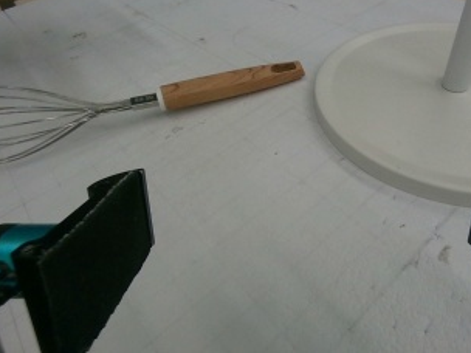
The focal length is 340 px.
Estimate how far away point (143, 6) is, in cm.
43.2
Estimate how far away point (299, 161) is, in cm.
22.5
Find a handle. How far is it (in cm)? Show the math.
Position in the image: (213, 87)
Edges: (164, 98), (303, 68)
Apparent span = √((303 − 164)² + (98 − 68)²) = 142 px
Real span ≈ 11.5 cm
Depth = focal length × real span ÷ apparent span = 340 × 11.5 ÷ 142 = 27.5 cm
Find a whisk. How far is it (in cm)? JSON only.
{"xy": [6, 121], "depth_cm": 28.4}
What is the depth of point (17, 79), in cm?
33.1
